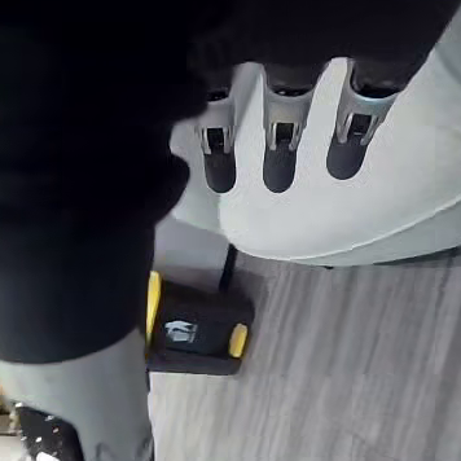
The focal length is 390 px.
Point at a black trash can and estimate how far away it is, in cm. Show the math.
Location: (197, 328)
Opposite edges: (195, 374), (202, 290)
Apparent size = sqrt((202 - 195)**2 + (374 - 290)**2) = 84 px
True size ~ 30.1 cm
Distance = focal length * true size / apparent size = 390 * 30.1 / 84 = 139.8 cm
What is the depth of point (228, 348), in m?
1.444
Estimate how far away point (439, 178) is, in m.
0.444
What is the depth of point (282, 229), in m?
0.668
